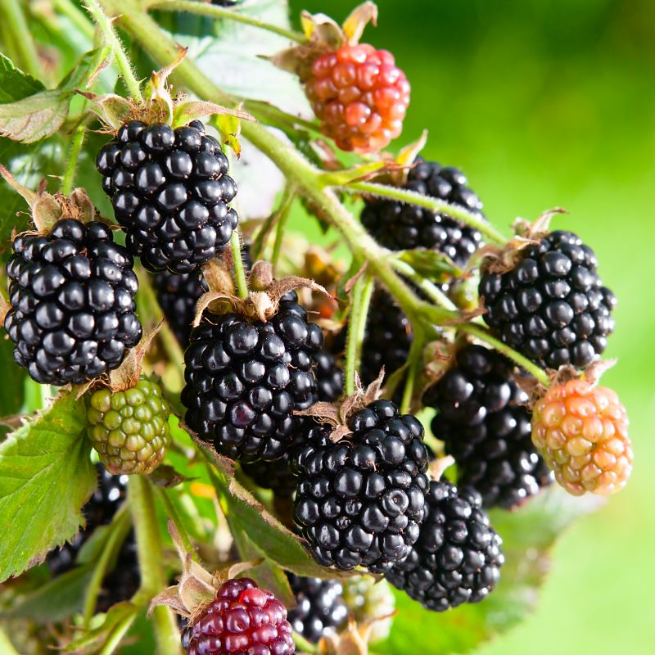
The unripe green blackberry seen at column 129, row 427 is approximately 1.2 cm in width.
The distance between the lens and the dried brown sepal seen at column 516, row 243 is 19.7 cm.
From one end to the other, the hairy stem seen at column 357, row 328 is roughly 1.9 cm.
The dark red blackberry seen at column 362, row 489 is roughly 1.9 cm across.
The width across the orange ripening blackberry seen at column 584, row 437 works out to 1.4 cm.
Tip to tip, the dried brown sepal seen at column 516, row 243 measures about 1.6 cm.
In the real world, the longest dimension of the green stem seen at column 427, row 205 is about 2.7 cm.
